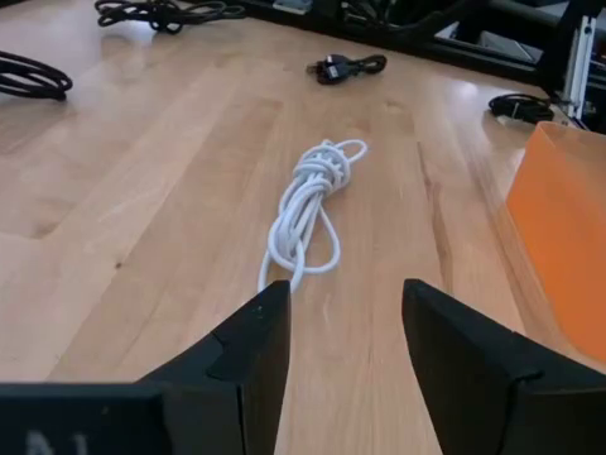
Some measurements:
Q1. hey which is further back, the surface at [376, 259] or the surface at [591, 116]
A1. The surface at [591, 116].

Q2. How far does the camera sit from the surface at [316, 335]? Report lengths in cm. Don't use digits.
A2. Twenty-one centimetres.

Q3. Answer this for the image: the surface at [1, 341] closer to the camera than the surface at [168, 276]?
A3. Yes.

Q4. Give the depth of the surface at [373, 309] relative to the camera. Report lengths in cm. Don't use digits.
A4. Twenty-three centimetres.

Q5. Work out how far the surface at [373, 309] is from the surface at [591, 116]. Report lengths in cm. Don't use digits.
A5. Sixty-four centimetres.

